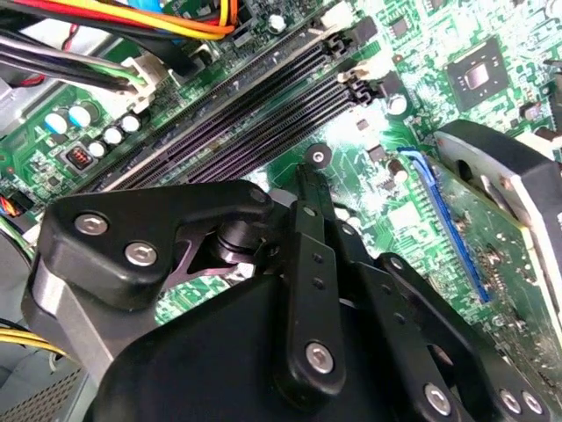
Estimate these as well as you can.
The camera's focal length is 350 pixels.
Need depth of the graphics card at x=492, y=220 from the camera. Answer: roughly 10.9 centimeters
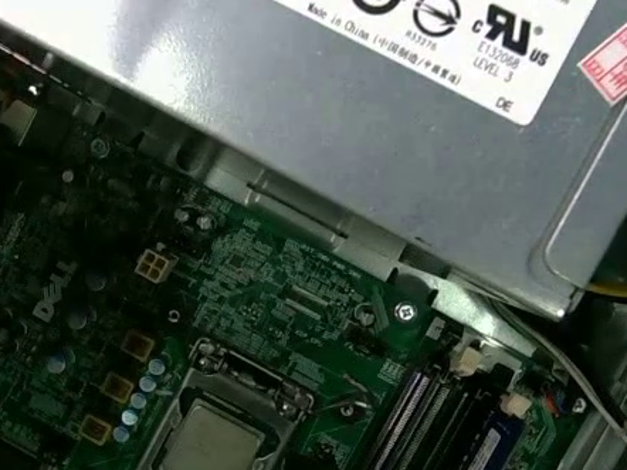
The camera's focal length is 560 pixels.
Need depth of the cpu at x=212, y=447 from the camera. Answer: roughly 20.9 centimeters
